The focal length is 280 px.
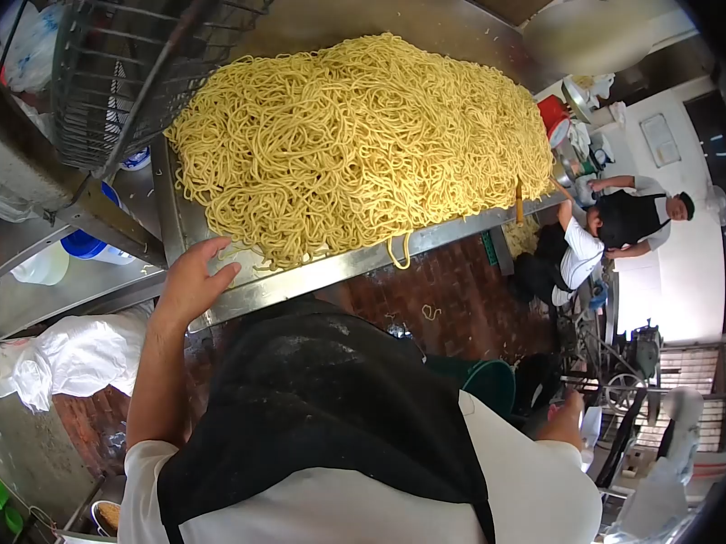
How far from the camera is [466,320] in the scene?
1.709 meters

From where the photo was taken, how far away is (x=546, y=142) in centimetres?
97.5

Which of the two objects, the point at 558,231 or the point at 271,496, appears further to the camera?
the point at 558,231

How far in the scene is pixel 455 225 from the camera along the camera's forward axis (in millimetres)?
698

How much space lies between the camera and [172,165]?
0.447 m

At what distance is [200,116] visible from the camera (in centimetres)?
42.8

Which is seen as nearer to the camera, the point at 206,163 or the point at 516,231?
the point at 206,163

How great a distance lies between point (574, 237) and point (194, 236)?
1810 mm

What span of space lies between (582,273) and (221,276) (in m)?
1.913

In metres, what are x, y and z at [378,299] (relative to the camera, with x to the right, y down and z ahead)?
(0.083, 0.146, 1.469)

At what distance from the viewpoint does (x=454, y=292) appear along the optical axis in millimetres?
1684

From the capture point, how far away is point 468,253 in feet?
5.772

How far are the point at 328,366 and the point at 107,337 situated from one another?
1.052 m

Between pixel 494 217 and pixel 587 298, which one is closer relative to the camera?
pixel 494 217

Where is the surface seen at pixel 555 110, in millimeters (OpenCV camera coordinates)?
(942, -776, 937)

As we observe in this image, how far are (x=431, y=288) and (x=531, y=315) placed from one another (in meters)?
1.142

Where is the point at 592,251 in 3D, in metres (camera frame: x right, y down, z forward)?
(1.404, -0.129, 1.276)

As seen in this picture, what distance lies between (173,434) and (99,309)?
3.568 feet

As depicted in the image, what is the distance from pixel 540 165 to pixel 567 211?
0.671 meters

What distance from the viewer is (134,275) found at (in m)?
0.549

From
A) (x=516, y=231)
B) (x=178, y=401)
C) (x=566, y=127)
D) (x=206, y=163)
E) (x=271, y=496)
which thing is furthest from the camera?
(x=516, y=231)

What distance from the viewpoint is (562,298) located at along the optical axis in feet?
5.160

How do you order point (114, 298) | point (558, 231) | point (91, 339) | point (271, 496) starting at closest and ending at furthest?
point (271, 496) < point (91, 339) < point (114, 298) < point (558, 231)
